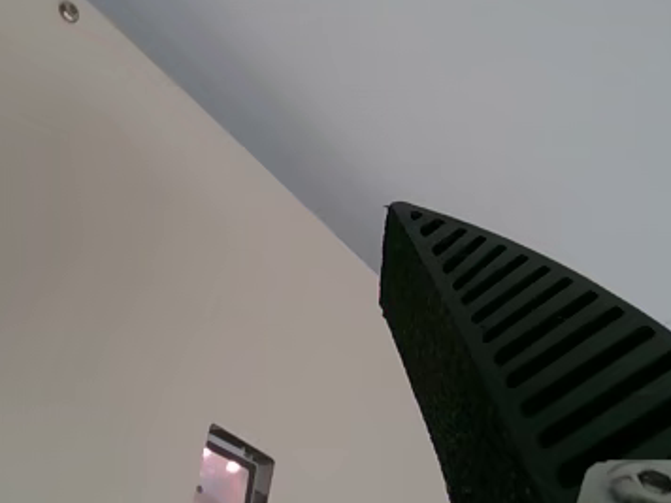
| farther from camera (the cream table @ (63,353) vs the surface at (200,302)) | The surface at (200,302). |
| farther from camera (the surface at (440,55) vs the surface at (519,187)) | The surface at (519,187). |
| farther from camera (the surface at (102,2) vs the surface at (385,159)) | The surface at (385,159). |
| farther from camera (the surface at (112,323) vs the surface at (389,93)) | The surface at (389,93). |
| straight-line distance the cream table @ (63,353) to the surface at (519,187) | 15.5 inches. |
